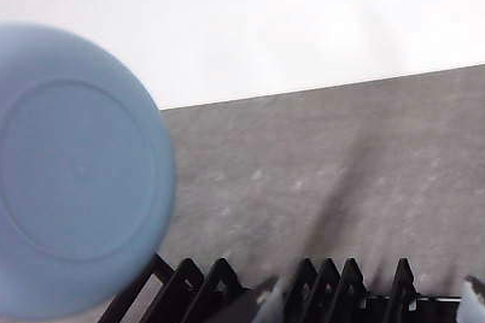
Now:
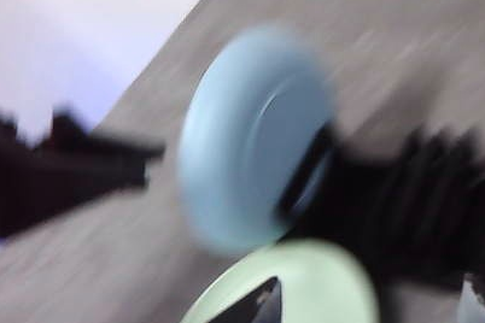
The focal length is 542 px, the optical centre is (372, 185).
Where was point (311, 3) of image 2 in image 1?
[205, 142]
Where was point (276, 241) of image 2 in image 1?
out of view
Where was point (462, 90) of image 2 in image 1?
[346, 221]
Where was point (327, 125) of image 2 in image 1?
[218, 260]
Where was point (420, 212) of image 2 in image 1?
out of view
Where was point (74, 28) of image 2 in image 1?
out of view
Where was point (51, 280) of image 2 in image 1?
out of view
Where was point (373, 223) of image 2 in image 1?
out of view
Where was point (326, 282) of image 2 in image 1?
out of view
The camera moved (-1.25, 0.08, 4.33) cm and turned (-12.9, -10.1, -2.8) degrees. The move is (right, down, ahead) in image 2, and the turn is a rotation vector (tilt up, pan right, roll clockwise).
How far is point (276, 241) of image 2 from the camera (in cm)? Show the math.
Same point in image 1: out of view, so can't triangulate
Depth by eye ≈ 50.2 cm
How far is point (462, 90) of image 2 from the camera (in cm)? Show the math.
Same point in image 1: (346, 221)
Lens distortion: small
With the camera's turn undone = (346, 221) rotated by (12.9, 10.1, 2.8) degrees = (444, 99)
Disparity in x = 444 - 462 = -18 px
Pixels from centre = 444 - 372 = 72 px
Depth = (focal length × move right - pixels from centre × move ahead) / disparity = (542 × (-1.25) - 72 × 4.33) / (-18) = (-677.5 - 311.76) / (-18) = -989.26 / (-18) = 55.0 cm
